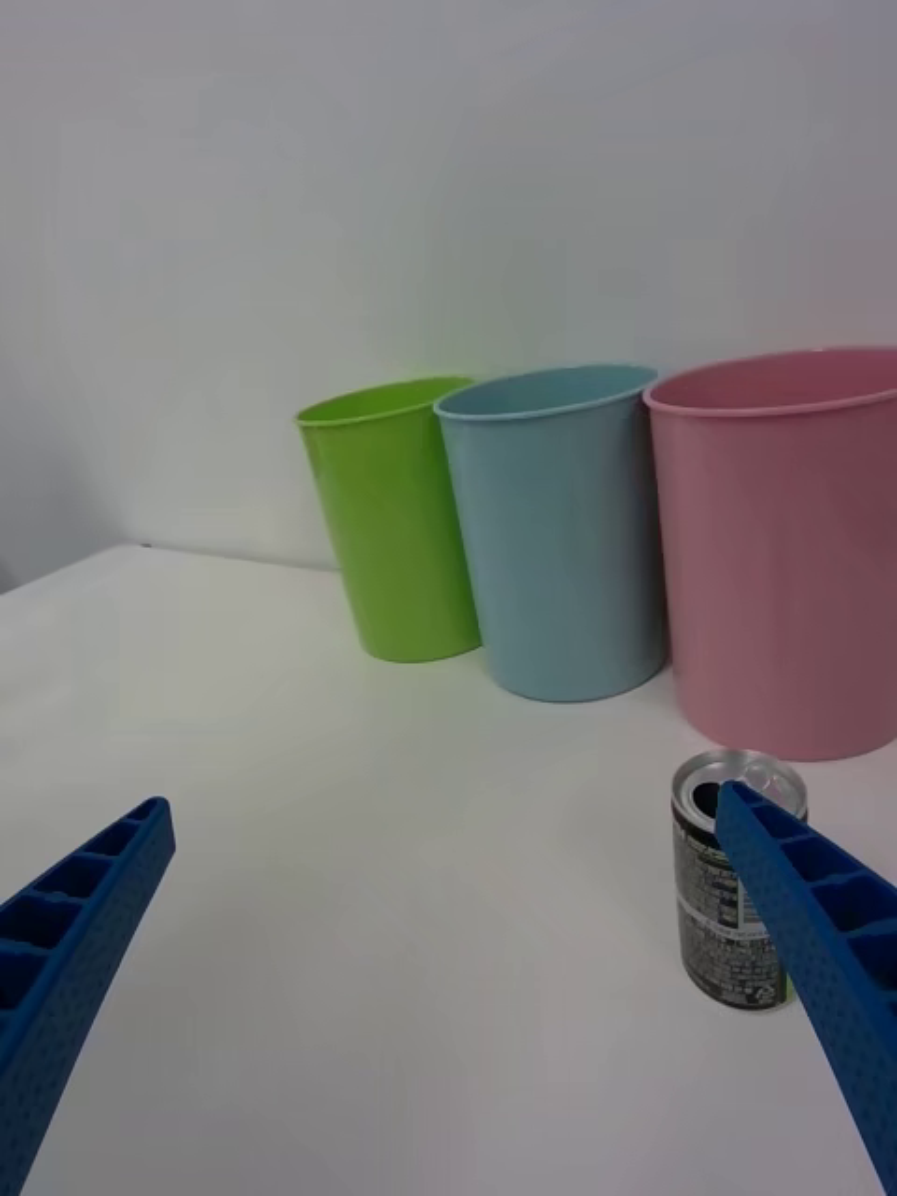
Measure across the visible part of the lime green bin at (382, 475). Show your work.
Actual span: about 25.8 cm
Edge pixels: (383, 385), (393, 660)
Span in pixels = sqrt((393 - 383)^2 + (660 - 385)^2) = 275 px
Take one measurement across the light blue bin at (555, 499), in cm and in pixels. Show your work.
Actual span: about 26.3 cm
Edge pixels: (544, 371), (558, 699)
Span in pixels = sqrt((558 - 544)^2 + (699 - 371)^2) = 328 px
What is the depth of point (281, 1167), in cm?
29.4
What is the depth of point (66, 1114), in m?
0.331
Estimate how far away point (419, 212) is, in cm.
61.6
